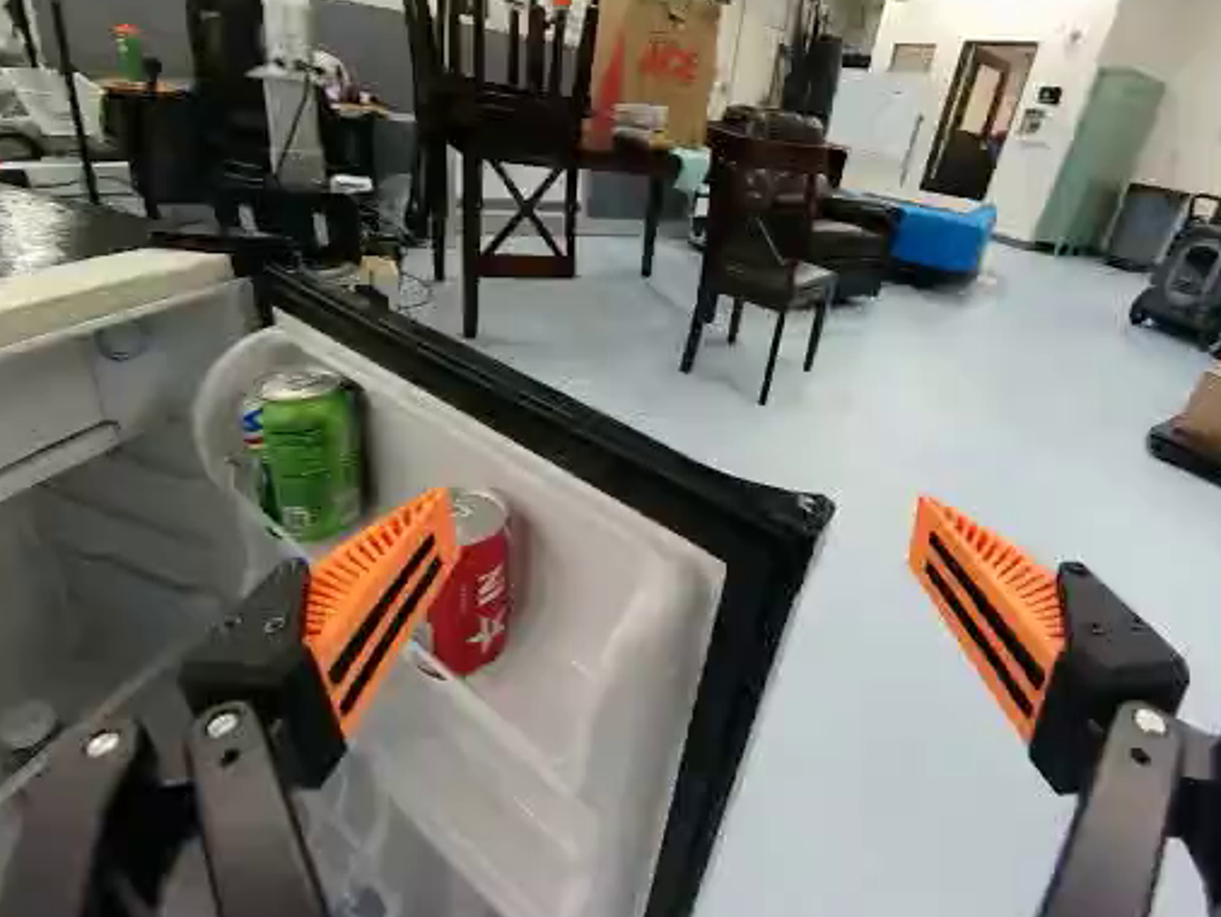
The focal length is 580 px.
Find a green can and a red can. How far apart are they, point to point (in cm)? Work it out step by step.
Green can: at (312, 425), depth ≈ 38.4 cm
Red can: at (462, 631), depth ≈ 32.8 cm
Gap across the image ≈ 16.7 cm
Depth gap = 38.4 − 32.8 = 5.6 cm
Straight-line distance = √(gap across the image² + depth gap²) = √(16.7² + 5.6²) = 17.6 cm
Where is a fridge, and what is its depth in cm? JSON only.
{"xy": [49, 575], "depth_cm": 58.3}
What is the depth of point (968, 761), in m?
1.024
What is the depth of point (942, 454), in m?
2.019
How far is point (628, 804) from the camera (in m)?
0.322
